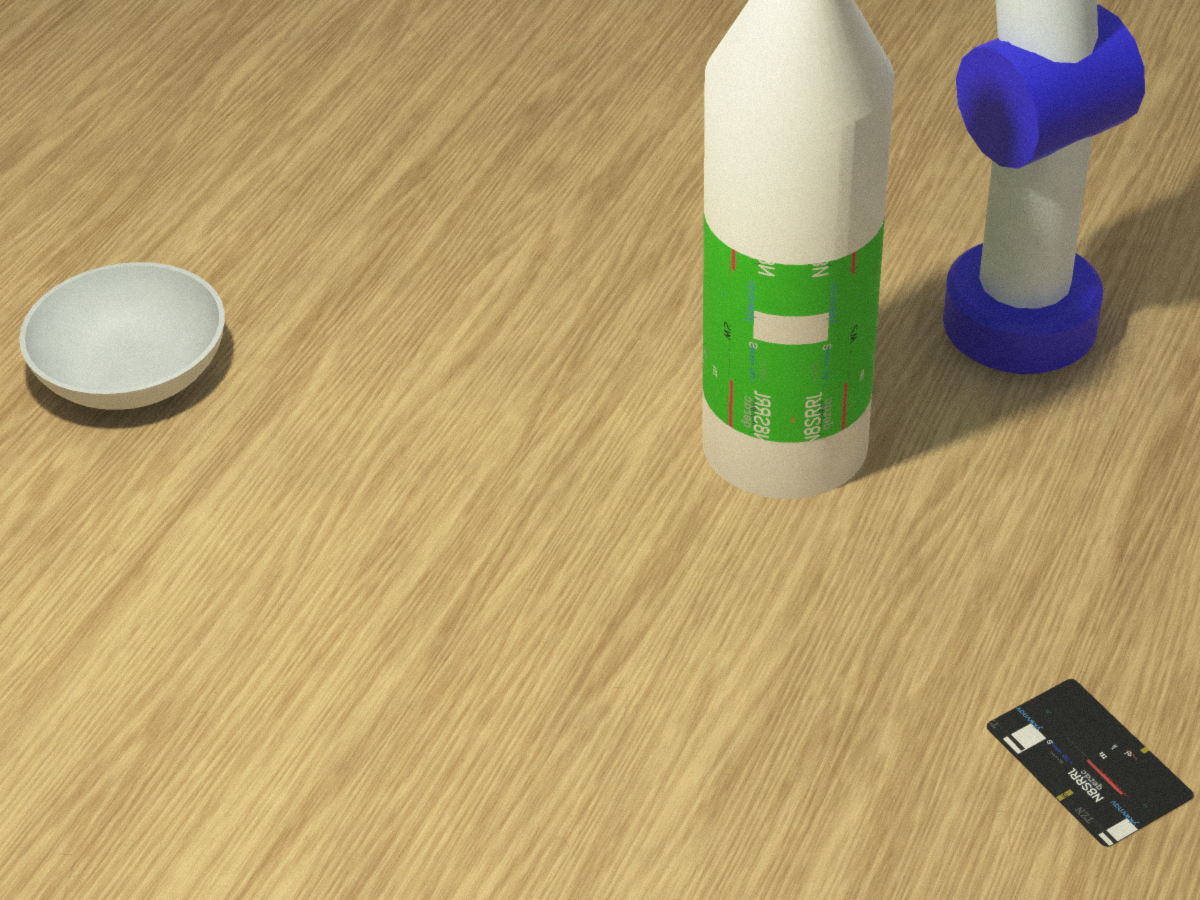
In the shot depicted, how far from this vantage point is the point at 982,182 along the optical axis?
4.650 feet

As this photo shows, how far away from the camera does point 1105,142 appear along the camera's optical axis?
56.84 inches

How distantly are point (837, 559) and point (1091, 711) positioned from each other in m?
0.152

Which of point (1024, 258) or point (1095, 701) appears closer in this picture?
point (1095, 701)

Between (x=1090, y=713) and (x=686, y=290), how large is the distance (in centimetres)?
36.9

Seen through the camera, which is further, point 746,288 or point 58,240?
point 58,240

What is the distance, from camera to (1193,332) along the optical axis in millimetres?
1312

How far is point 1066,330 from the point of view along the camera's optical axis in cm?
126.8

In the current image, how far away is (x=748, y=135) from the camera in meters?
1.076

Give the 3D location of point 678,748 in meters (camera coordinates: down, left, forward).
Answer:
(0.140, -0.037, 1.104)

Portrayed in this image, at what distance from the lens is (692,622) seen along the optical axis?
1.162 m

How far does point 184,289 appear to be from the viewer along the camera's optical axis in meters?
1.322

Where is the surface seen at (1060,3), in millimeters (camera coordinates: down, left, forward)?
(-219, -226, 1158)

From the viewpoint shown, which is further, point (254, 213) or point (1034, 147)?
point (254, 213)

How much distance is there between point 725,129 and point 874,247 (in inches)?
4.06

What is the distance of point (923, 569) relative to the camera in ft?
3.885

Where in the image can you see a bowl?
(123,334)

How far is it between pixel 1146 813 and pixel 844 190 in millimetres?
316
